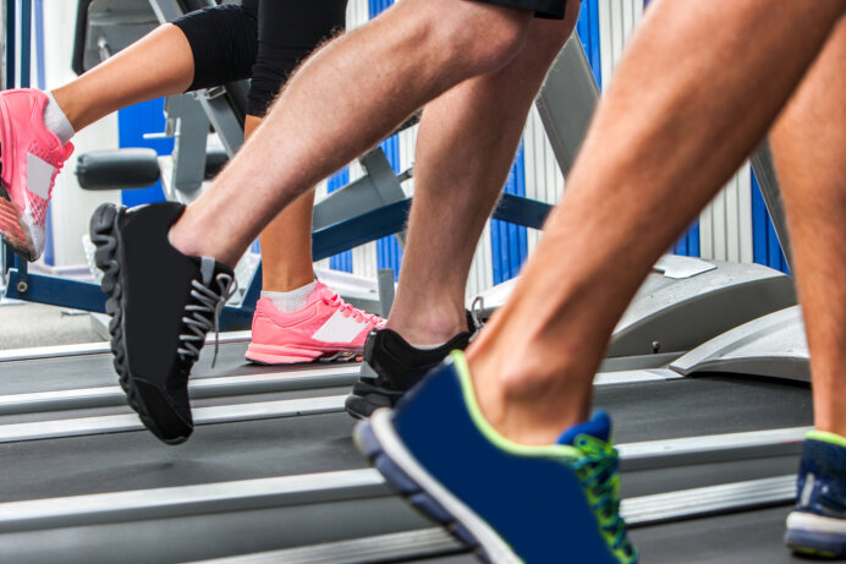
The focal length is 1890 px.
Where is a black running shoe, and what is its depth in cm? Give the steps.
Pixel: (157, 311)
Endpoints: (141, 208), (174, 443)
Span in pixels = √((174 - 141)² + (443 - 208)²) = 237 px
Physical span ≈ 22.2 cm
Distance = focal length · physical span / span in pixels = 1890 · 22.2 / 237 = 177.0 cm
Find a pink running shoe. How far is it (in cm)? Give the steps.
Pixel: (17, 164)
Endpoints: (11, 89), (27, 258)
Span in pixels = √((27 - 11)² + (258 - 89)²) = 170 px
Physical span ≈ 22.3 cm
Distance = focal length · physical span / span in pixels = 1890 · 22.3 / 170 = 247.9 cm
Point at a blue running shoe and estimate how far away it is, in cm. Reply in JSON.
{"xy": [533, 520], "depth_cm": 138.1}
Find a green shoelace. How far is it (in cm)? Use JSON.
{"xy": [605, 496], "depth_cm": 139.8}
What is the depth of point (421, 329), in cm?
200.7
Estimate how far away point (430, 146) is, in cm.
204.1
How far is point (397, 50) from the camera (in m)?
1.760
